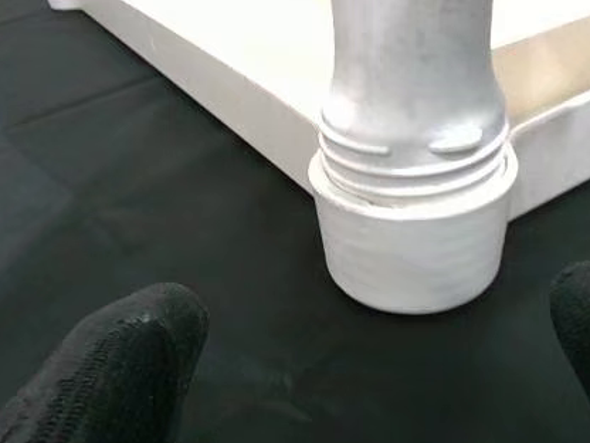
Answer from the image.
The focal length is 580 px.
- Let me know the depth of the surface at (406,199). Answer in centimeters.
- 14.7 cm
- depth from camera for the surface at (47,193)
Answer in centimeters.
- 25.7 cm
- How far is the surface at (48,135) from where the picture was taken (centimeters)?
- 30.8 cm
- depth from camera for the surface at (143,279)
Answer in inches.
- 7.9 in
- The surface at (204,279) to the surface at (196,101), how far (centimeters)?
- 15.1 cm
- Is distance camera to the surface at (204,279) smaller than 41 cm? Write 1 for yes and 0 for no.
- 1
